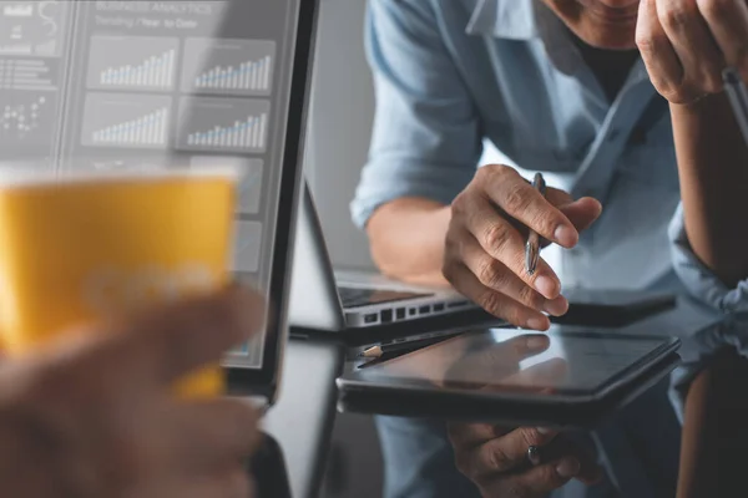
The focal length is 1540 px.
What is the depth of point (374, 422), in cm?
99.7
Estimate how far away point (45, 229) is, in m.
0.751
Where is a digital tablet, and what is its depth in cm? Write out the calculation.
Position in the image: (513, 377)
Opposite edges: (340, 390), (677, 362)
Apparent size = √((677 - 340)² + (390 - 362)²) = 338 px
Physical size ≈ 22.8 cm
Distance from the camera = focal length × physical size / apparent size = 1540 × 22.8 / 338 = 103.9 cm
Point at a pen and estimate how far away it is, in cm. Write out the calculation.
Position in the image: (534, 234)
Opposite edges: (530, 274), (540, 173)
Apparent size = √((540 - 530)² + (274 - 173)²) = 101 px
Physical size ≈ 8.5 cm
Distance from the camera = focal length × physical size / apparent size = 1540 × 8.5 / 101 = 129.6 cm
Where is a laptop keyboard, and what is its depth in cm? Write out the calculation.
Position in the image: (374, 296)
Opposite edges: (340, 298), (433, 294)
Apparent size = √((433 - 340)² + (298 - 294)²) = 93 px
Physical size ≈ 8.4 cm
Distance from the camera = focal length × physical size / apparent size = 1540 × 8.4 / 93 = 139.1 cm
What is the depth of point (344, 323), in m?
1.289
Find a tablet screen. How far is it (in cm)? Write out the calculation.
Position in the image: (521, 362)
Opposite edges: (357, 372), (671, 347)
Apparent size = √((671 - 357)² + (372 - 347)²) = 315 px
Physical size ≈ 22.3 cm
Distance from the camera = focal length × physical size / apparent size = 1540 × 22.3 / 315 = 109.0 cm
